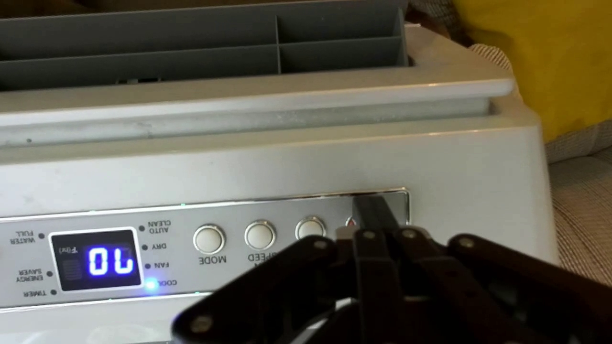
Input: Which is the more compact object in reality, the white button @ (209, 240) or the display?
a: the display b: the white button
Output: b
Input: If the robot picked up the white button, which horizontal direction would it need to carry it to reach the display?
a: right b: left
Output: b
